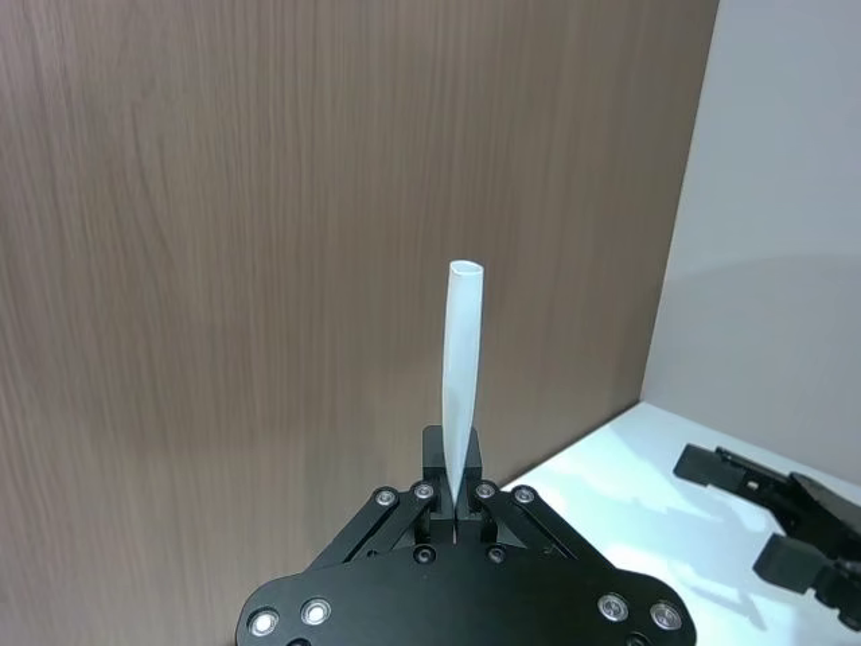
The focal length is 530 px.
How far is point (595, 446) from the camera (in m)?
0.689
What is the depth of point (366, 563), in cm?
13.5
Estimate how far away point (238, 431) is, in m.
0.344
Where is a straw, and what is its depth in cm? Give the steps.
Location: (462, 365)
Opposite edges: (451, 499), (467, 262)
Apparent span = sqrt((467 - 451)^2 + (499 - 262)^2) = 238 px
Physical span: about 7.1 cm
Depth = focal length * physical span / apparent span = 530 * 7.1 / 238 = 15.8 cm
